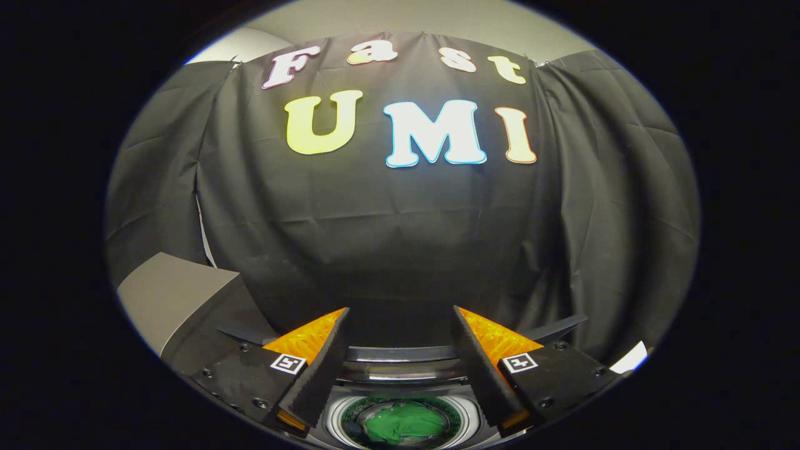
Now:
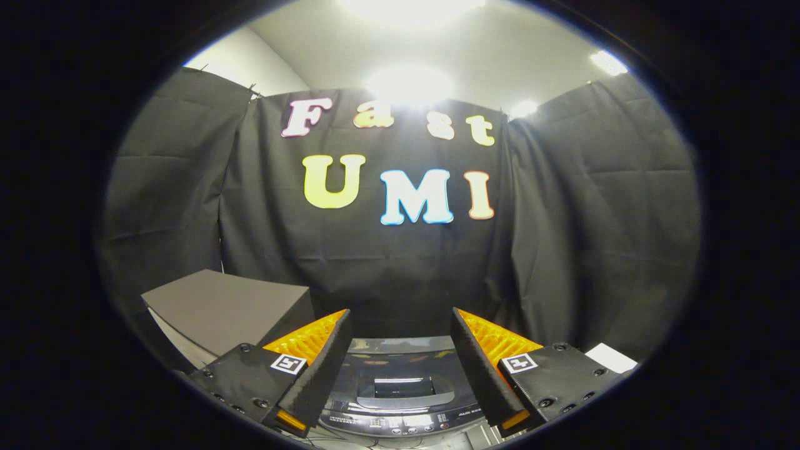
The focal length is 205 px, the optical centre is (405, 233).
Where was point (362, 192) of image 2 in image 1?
[359, 130]
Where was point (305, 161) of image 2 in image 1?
[288, 106]
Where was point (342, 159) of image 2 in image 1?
[333, 96]
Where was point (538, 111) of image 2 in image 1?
[569, 59]
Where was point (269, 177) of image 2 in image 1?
[248, 131]
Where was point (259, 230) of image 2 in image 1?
[238, 193]
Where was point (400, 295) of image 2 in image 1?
[416, 265]
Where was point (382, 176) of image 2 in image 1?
[386, 109]
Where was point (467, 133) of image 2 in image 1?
[492, 69]
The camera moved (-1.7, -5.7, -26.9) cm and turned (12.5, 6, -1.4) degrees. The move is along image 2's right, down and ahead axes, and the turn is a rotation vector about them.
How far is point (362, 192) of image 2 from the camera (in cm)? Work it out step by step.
Same point in image 1: (359, 130)
Lens distortion: too large to triangulate
Depth ≈ 98.7 cm
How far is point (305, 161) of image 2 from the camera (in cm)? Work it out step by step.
Same point in image 1: (288, 106)
Lens distortion: too large to triangulate
Depth ≈ 93.3 cm
